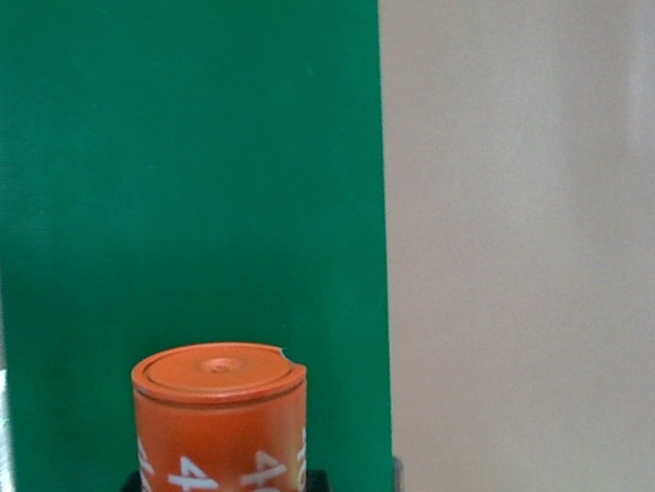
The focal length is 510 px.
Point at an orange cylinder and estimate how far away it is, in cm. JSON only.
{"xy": [220, 408], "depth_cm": 11.1}
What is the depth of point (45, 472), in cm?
17.5
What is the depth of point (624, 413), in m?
0.370
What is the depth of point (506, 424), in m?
0.333
